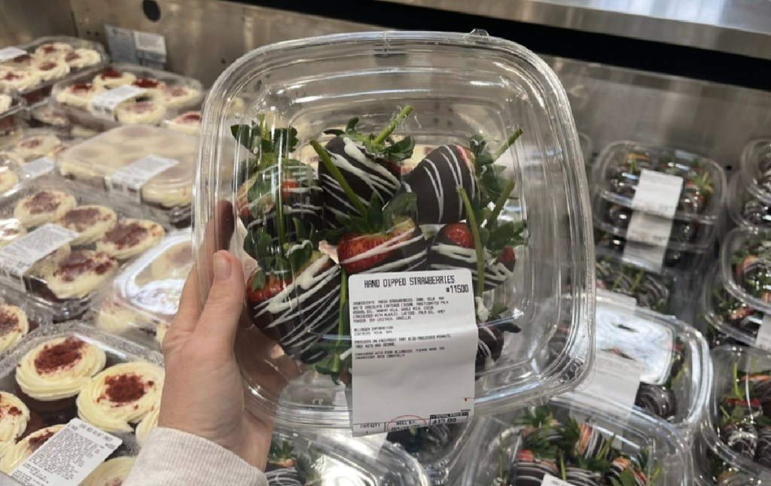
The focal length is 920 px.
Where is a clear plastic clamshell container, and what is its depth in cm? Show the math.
Pixel: (415, 217)
Edges: (199, 158), (591, 256)
Size in pixels = sqrt((591 - 199)^2 + (256 - 158)^2) = 404 px
Physical size: about 23.7 cm
Depth = focal length * physical size / size in pixels = 920 * 23.7 / 404 = 54.0 cm
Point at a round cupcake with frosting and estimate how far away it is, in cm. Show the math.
Pixel: (57, 373)
Edges: (19, 396), (98, 347)
Size in pixels = sqrt((98 - 19)^2 + (396 - 347)^2) = 93 px
Physical size: about 7.6 cm
Depth = focal length * physical size / size in pixels = 920 * 7.6 / 93 = 75.2 cm
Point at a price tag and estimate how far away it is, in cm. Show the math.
Pixel: (412, 350)
Edges: (404, 428), (419, 272)
Size in pixels = sqrt((419 - 404)^2 + (428 - 272)^2) = 157 px
Physical size: about 8.4 cm
Depth = focal length * physical size / size in pixels = 920 * 8.4 / 157 = 49.2 cm
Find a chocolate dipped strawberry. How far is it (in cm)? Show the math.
Pixel: (361, 168)
Edges: (324, 217), (411, 107)
Size in pixels = sqrt((411 - 324)^2 + (217 - 107)^2) = 140 px
Physical size: about 7.7 cm
Depth = focal length * physical size / size in pixels = 920 * 7.7 / 140 = 50.6 cm
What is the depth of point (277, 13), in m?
0.936
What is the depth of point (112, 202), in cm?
95.2
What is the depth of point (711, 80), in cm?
81.9
